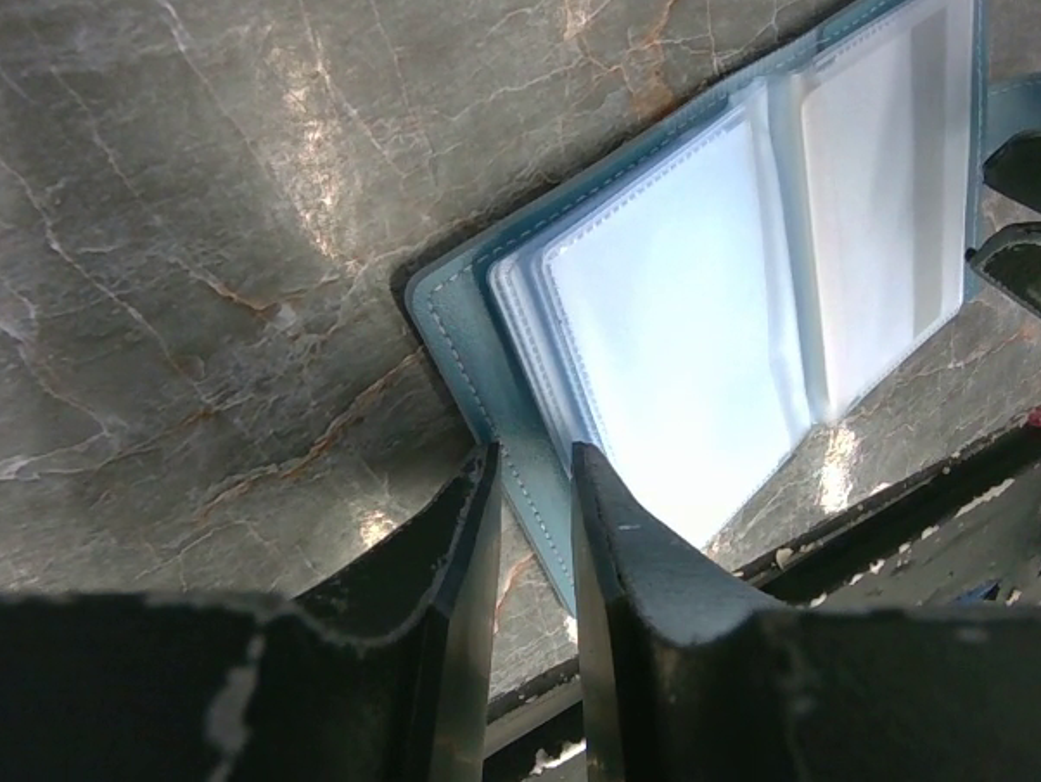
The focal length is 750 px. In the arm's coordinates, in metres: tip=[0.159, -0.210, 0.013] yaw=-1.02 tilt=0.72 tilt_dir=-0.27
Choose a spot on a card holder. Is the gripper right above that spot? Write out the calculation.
Card holder: at (526, 405)
Going straight down, the gripper lands at: (525, 455)
Error right in the image ≈ 0.000 m
Error up in the image ≈ 0.011 m
Image right, in the arm's axes = (cos(yaw), sin(yaw)) = (cos(-1.02), sin(-1.02)) = (0.523, -0.852)
Image up, in the arm's axes = (-sin(yaw), cos(yaw)) = (0.852, 0.523)
Move = error right × image right + error up × image up = 0.000 × (0.523, -0.852) + 0.011 × (0.852, 0.523) = (0.009, 0.006) m
New position = tip + move = (0.159, -0.210) + (0.009, 0.006) = (0.168, -0.204) m
Distance to move = √(0.009² + 0.006²) = 0.011 m
Lined up (within 0.02 m)? 0.011 < 0.02, so yes
